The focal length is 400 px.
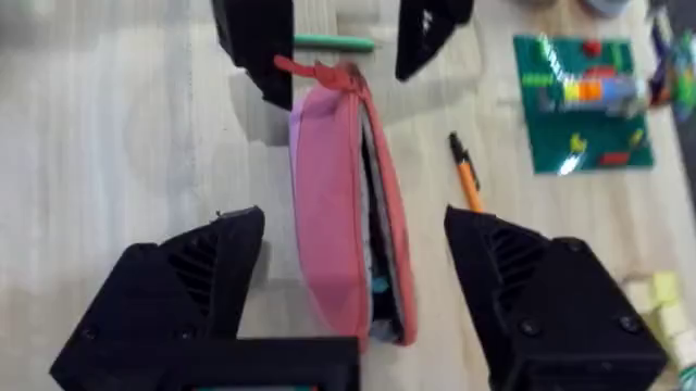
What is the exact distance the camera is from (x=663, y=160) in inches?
18.39

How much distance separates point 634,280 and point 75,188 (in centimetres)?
52.7

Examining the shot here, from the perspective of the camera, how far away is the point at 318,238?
292 mm

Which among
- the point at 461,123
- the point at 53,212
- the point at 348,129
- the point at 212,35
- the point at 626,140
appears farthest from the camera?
the point at 626,140

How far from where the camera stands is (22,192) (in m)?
0.316

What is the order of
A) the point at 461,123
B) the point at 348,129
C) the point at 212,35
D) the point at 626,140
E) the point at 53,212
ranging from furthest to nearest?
the point at 626,140 → the point at 461,123 → the point at 212,35 → the point at 53,212 → the point at 348,129

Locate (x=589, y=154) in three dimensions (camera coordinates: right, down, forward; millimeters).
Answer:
(262, -39, 440)

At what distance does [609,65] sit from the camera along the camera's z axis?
1.529 feet

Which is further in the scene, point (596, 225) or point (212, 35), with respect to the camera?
point (596, 225)

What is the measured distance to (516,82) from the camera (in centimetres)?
43.8

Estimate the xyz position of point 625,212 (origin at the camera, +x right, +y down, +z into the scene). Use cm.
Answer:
(30.4, 2.5, 44.3)

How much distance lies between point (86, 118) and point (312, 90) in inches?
7.55

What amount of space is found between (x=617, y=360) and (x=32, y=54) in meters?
0.436

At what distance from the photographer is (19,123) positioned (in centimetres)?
32.3

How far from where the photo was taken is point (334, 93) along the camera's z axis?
299 millimetres

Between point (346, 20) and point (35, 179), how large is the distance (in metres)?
0.309

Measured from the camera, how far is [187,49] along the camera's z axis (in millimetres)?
362

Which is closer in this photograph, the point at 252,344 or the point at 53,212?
the point at 252,344

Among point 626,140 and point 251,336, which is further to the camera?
point 626,140

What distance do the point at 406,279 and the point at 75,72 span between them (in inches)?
12.80

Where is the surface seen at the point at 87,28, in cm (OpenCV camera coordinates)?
(-23.0, -14.0, 34.5)

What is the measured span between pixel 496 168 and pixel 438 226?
0.091 m

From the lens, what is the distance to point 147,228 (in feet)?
1.091
